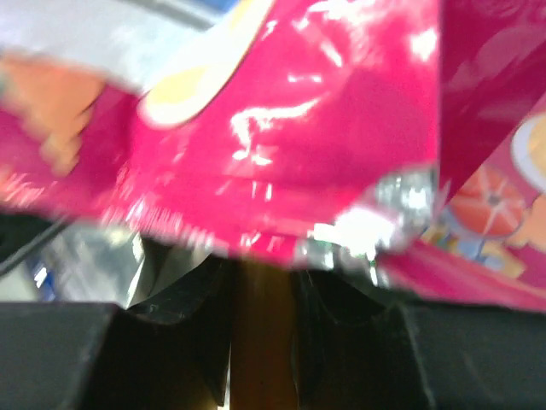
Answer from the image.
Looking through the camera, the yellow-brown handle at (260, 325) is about 4.3 inches away.
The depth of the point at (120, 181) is 3.6 inches.
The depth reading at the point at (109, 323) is 1.3 inches.
